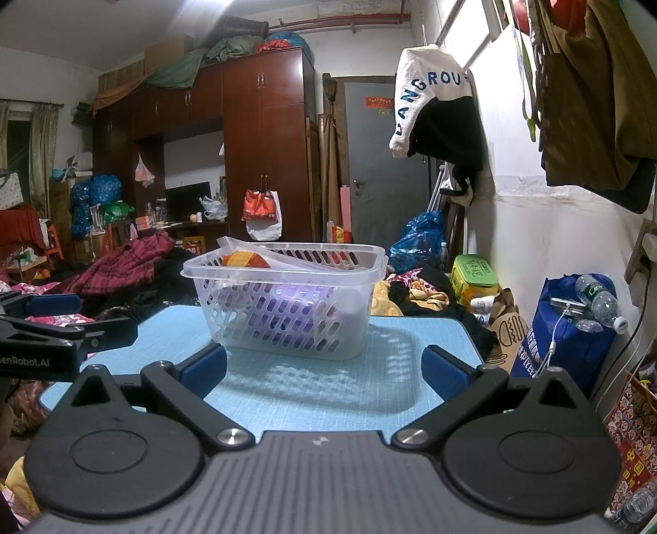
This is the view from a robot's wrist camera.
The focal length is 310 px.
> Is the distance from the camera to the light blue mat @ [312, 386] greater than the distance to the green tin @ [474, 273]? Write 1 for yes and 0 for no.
0
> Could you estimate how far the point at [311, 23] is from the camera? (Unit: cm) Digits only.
250.4
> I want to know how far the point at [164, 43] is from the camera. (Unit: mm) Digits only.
2349
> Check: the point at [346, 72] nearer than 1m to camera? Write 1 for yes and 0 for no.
0
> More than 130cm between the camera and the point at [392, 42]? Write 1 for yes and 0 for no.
1
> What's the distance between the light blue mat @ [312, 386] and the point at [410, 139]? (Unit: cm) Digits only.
123.7
